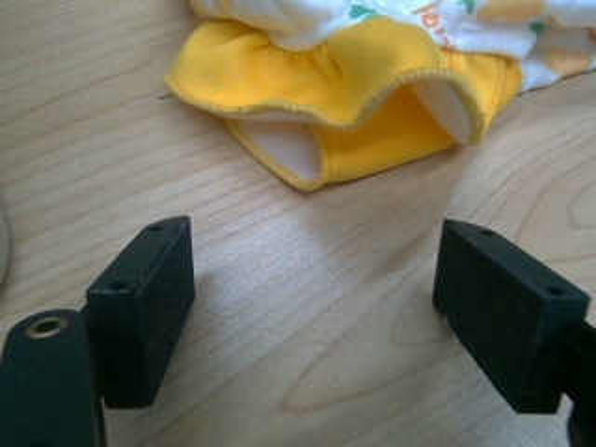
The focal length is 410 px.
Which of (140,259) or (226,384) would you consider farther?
(226,384)

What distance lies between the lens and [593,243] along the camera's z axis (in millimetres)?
119

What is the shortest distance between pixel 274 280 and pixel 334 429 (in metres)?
0.038

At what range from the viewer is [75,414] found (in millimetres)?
46

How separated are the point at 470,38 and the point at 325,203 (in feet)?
0.223

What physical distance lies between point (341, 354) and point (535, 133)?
0.101 m

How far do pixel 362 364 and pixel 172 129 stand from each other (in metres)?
0.093

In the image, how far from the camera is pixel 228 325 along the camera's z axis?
0.333 feet

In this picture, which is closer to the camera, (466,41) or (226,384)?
(226,384)

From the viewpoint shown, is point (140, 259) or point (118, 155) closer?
point (140, 259)

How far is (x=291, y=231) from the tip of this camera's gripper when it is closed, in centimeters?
0.8

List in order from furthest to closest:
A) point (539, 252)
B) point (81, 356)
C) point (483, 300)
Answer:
point (539, 252) → point (483, 300) → point (81, 356)

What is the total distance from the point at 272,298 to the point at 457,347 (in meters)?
0.047

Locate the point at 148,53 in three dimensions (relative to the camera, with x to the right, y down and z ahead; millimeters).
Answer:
(-57, -65, 151)

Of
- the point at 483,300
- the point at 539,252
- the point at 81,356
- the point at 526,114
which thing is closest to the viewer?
the point at 81,356

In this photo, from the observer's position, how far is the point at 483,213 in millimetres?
122

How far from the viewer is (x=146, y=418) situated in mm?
90

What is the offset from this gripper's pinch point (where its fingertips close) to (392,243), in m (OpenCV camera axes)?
(0.023, -0.002, 0.001)

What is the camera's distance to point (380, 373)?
98 mm

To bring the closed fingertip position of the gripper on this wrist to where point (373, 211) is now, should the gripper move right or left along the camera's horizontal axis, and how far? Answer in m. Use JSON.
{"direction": "right", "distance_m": 0.019}

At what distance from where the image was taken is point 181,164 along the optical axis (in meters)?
0.125

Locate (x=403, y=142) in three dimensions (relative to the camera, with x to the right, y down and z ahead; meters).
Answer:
(0.030, -0.023, 0.119)

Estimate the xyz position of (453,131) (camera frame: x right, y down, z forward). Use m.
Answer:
(0.042, -0.025, 0.112)

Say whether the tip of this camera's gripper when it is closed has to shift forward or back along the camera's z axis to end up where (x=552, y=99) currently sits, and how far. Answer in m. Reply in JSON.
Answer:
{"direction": "forward", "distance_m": 0.034}

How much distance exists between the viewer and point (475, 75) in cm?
12.9

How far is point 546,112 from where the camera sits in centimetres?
14.4

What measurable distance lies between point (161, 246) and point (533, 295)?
6.4 cm
